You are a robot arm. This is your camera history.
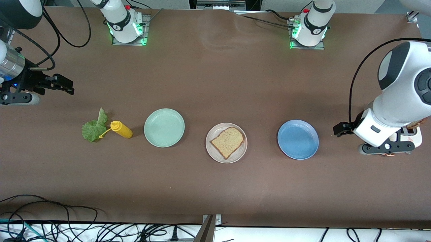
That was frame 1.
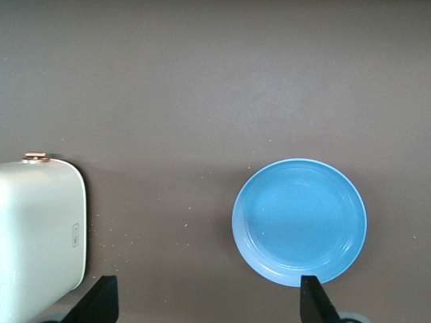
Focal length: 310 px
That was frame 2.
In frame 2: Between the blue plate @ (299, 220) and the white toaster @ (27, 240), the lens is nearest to the white toaster.
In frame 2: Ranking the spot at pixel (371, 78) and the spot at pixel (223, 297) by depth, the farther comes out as the spot at pixel (223, 297).
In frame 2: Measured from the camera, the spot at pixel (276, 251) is 48.4 centimetres away.
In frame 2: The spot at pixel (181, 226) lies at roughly 51.8 centimetres from the camera.
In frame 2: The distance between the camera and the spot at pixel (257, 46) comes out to 46.8 centimetres.
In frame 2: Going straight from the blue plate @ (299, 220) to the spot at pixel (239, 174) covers 11.8 centimetres.
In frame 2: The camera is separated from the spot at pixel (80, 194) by 51.6 centimetres.
